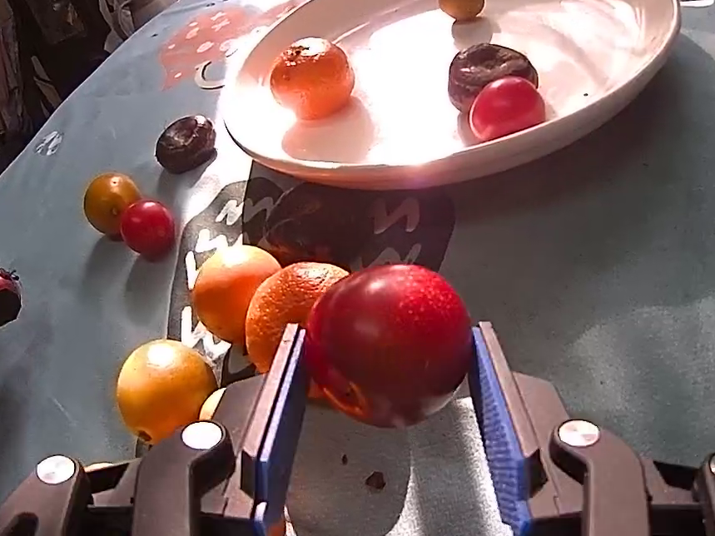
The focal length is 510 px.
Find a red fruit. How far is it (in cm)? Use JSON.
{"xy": [388, 354], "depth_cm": 10.1}
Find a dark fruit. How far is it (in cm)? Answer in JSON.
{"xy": [480, 65], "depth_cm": 22.6}
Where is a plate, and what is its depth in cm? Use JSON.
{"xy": [591, 12], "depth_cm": 27.4}
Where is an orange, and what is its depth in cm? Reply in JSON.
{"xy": [230, 275], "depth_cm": 18.3}
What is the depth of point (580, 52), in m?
0.250
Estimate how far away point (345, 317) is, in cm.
10.6
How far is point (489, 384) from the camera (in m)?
0.095
